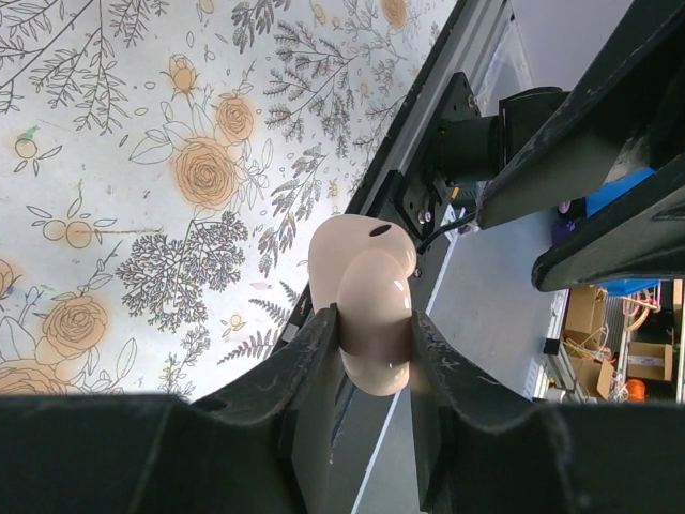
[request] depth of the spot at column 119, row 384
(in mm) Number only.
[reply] 241
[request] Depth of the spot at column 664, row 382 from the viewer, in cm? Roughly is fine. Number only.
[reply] 330
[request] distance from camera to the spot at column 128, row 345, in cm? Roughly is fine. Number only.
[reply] 24
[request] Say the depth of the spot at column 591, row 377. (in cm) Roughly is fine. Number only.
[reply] 297
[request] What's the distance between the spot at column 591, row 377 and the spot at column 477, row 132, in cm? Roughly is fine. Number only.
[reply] 313
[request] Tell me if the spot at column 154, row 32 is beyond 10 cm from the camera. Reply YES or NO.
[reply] YES.
